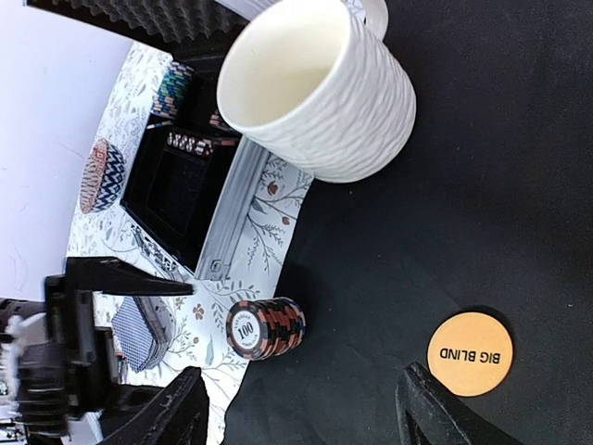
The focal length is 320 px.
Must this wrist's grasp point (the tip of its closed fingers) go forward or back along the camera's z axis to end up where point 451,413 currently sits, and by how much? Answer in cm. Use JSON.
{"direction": "back", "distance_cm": 3.4}

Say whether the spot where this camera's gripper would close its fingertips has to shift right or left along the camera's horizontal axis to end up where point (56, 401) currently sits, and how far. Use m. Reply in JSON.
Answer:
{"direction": "left", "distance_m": 0.111}

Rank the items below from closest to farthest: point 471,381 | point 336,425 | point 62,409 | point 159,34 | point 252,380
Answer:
point 62,409, point 471,381, point 336,425, point 252,380, point 159,34

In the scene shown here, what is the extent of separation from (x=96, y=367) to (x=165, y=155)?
0.239 meters

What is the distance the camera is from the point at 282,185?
0.246m

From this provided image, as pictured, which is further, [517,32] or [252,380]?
[252,380]

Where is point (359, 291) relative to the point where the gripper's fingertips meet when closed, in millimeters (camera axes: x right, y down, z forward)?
(38, -8, 99)

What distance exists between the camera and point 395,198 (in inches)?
7.41

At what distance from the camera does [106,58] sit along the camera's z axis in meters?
0.610

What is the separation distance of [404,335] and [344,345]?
4.1 centimetres

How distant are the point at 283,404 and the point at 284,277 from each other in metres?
0.098

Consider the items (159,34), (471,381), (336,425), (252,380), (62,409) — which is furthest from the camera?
(159,34)

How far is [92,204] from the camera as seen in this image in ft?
1.223

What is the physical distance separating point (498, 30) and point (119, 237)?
506mm

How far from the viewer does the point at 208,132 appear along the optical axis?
0.307 m

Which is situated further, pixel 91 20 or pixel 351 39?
pixel 91 20

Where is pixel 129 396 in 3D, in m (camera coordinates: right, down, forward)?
(-0.126, 0.131, 0.188)

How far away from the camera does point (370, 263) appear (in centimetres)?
19.2

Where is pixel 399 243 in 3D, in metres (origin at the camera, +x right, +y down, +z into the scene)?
(0.061, 0.013, 0.182)

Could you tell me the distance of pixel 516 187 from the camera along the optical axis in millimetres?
145

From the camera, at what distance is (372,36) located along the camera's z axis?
0.460 ft

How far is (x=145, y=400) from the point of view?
195 millimetres

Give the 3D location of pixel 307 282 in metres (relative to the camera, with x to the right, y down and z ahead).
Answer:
(0.006, 0.043, 0.217)

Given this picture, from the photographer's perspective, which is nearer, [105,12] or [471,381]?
[471,381]

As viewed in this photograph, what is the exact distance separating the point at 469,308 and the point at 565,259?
0.061 m

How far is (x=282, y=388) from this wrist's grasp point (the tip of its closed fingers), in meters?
0.142

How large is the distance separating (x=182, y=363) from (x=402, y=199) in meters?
0.266
